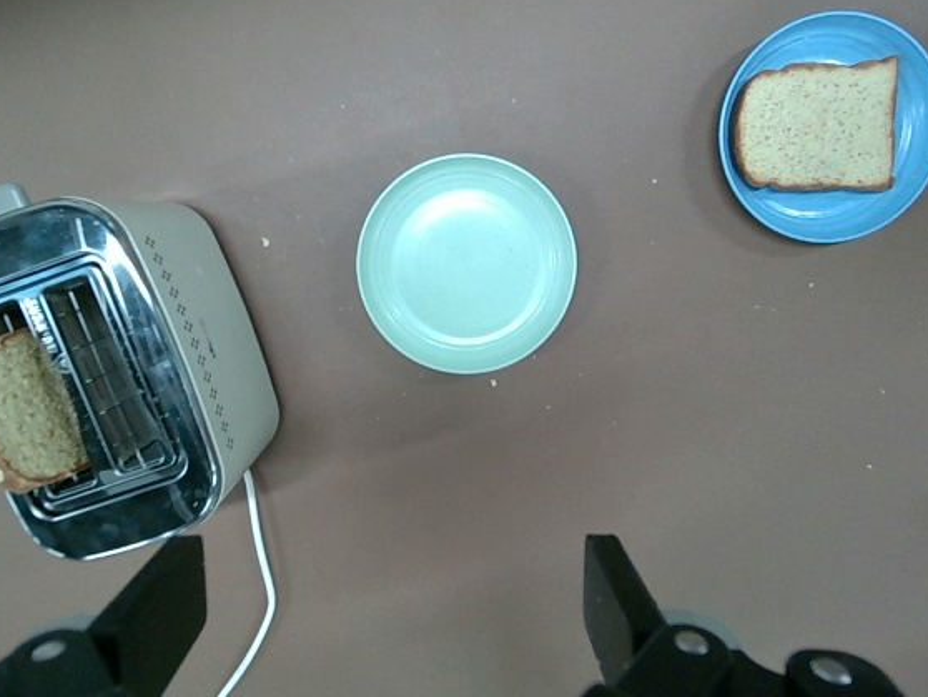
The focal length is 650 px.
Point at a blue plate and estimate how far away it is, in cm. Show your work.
Position in the image: (844, 39)
Edges: (749, 210), (917, 42)
Apparent size = sqrt((917 - 749)^2 + (210 - 42)^2) = 238 px
Actual size: about 20.0 cm
Distance = focal length * actual size / apparent size = 650 * 20.0 / 238 = 54.6 cm
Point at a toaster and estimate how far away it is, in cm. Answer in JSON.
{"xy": [123, 288], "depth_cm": 43.0}
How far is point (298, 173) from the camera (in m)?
0.60
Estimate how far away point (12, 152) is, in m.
0.60
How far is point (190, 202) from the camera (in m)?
0.60
